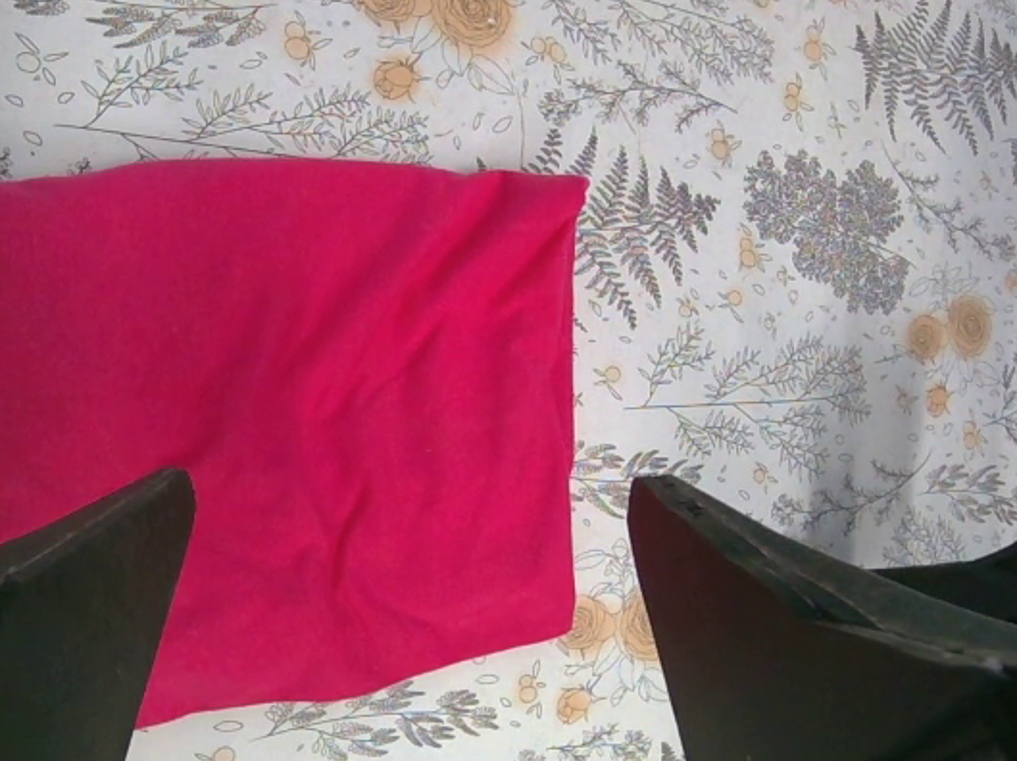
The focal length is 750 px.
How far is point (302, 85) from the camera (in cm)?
31.9
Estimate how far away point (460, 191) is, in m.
0.325
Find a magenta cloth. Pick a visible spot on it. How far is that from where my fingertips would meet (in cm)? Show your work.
Where the fingertips would meet: at (407, 488), depth: about 14.9 cm
Magenta cloth: at (333, 341), depth: about 30.4 cm
Forward = object depth - fingertip depth = 30.4 - 14.9 = 15.5 cm
Right of the fingertips: about -3.4 cm
Down from the fingertips: about -4.0 cm
Total distance = sqrt(forward^2 + right^2 + down^2) = sqrt(15.5^2 + (-3.4)^2 + (-4.0)^2) = 16.4 cm
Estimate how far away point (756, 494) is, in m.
0.400
